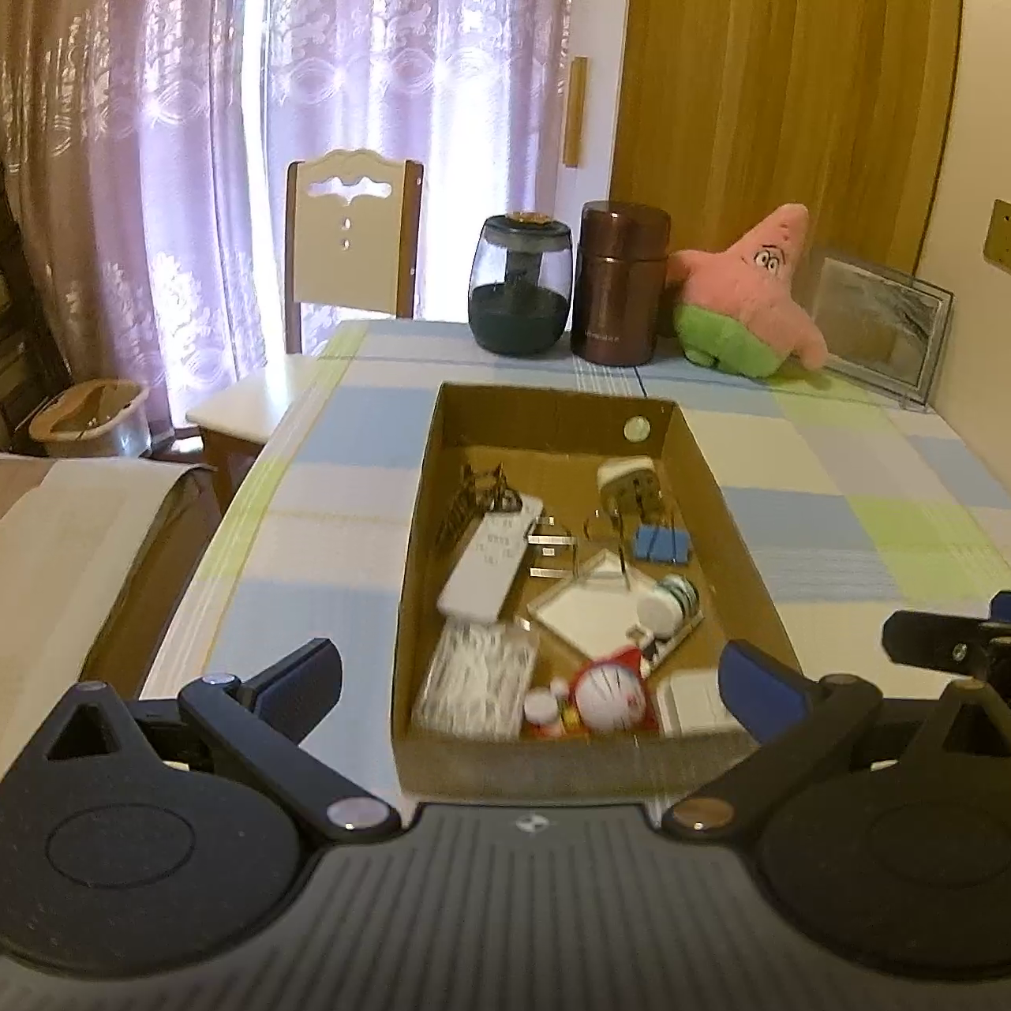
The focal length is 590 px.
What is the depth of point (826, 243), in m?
0.71
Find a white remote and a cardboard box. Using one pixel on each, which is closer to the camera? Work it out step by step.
White remote: at (475, 593), depth ≈ 36.6 cm
Cardboard box: at (549, 439), depth ≈ 53.1 cm
Comparison: 36.6 < 53.1
Closer to the camera: white remote
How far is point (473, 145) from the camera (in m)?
1.33
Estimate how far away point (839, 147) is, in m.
0.62
